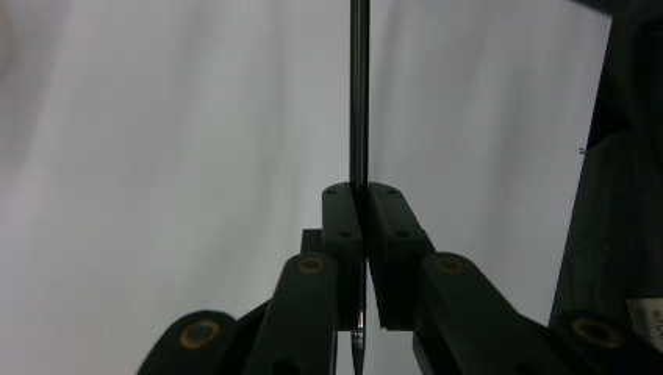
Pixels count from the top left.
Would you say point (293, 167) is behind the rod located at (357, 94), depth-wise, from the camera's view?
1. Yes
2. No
1. Yes
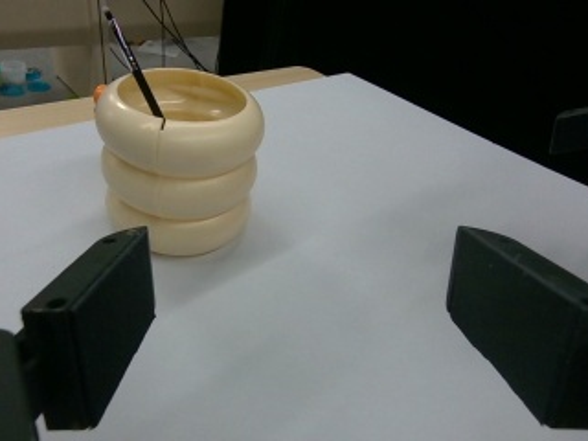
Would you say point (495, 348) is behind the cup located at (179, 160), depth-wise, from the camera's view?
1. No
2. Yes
1. No
